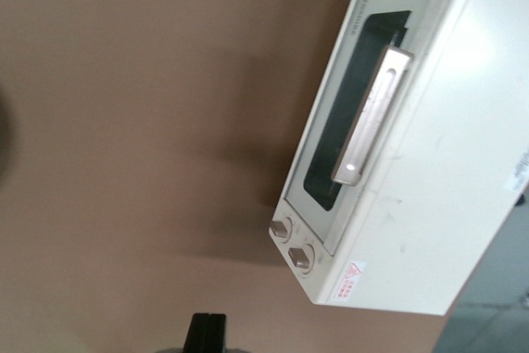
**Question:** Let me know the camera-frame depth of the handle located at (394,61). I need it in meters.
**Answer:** 0.322 m

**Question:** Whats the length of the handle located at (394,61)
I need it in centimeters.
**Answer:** 13.2 cm

